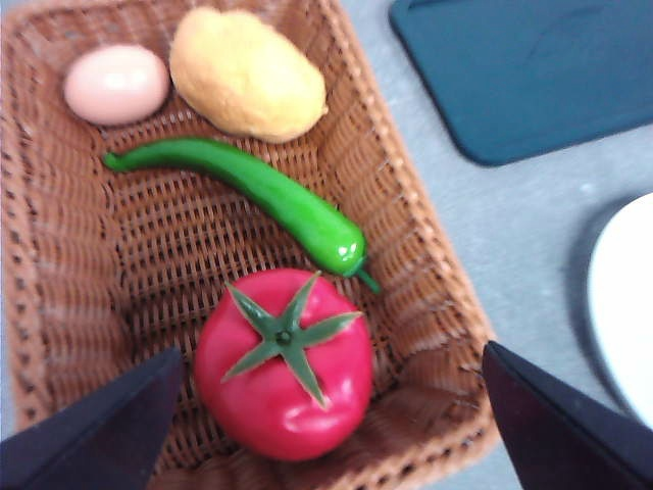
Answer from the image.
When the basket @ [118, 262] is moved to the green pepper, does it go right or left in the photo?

right

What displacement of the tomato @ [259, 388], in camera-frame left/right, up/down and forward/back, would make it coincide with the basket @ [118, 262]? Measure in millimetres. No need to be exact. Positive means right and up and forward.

[-91, 46, 79]

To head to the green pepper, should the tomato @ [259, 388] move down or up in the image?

up

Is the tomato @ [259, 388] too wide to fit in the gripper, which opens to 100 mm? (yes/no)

No.

